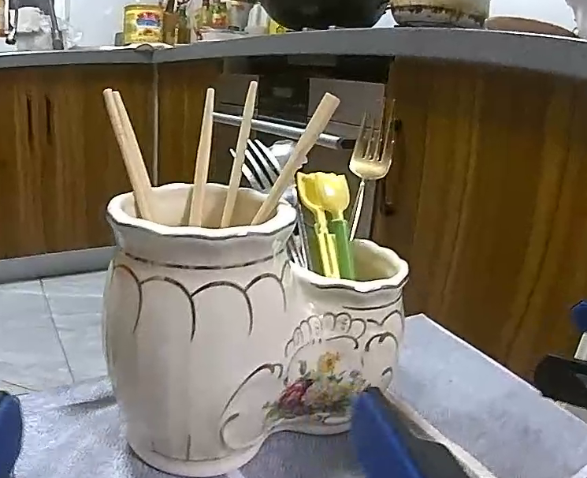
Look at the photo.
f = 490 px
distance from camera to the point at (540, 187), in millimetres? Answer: 536 millimetres
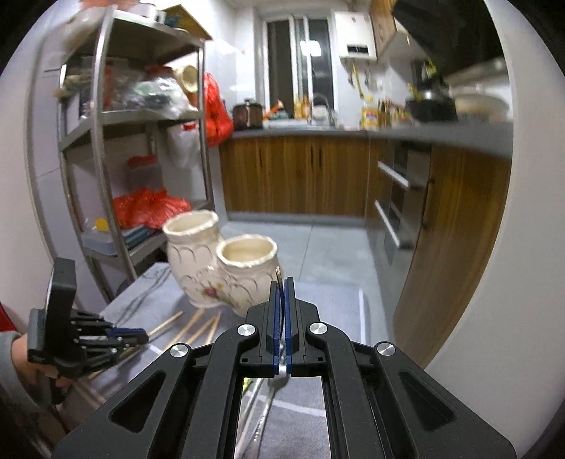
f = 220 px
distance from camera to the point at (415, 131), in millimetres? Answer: 493 millimetres
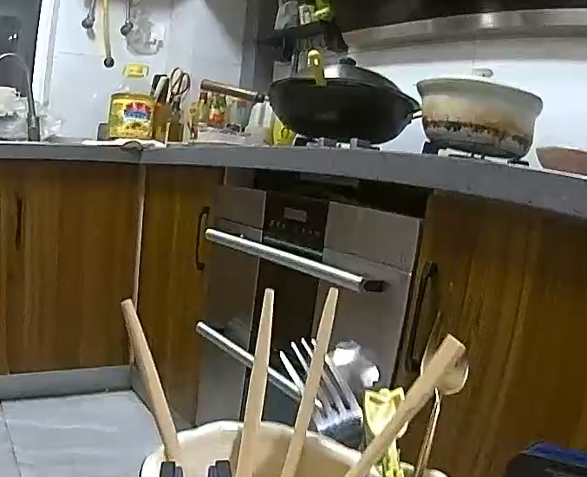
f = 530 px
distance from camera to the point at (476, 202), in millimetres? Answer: 644 millimetres
